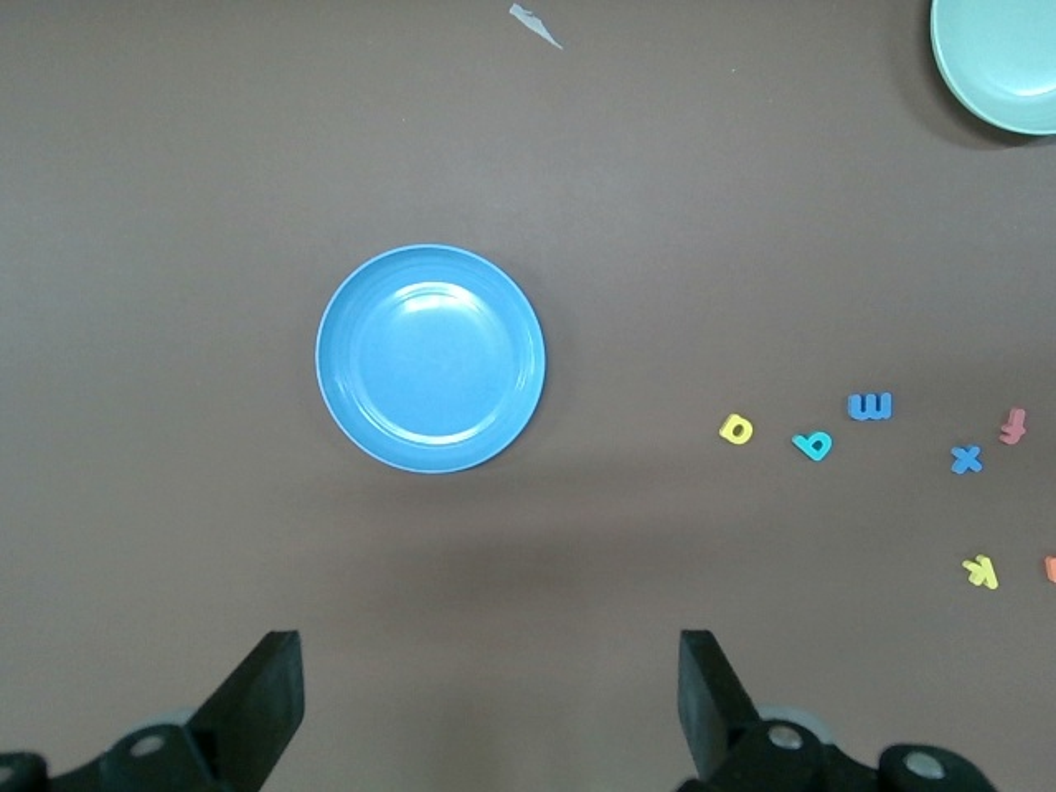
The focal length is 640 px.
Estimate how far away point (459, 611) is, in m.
0.605
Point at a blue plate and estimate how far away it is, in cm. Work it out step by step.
Pixel: (431, 355)
Endpoints: (430, 245), (430, 472)
Size in the image = 472 - 245 = 227 px
Real size ≈ 19.7 cm
Depth = focal length × real size / size in the image = 640 × 19.7 / 227 = 55.5 cm
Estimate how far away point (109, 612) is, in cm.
60.5
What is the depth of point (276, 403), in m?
0.579
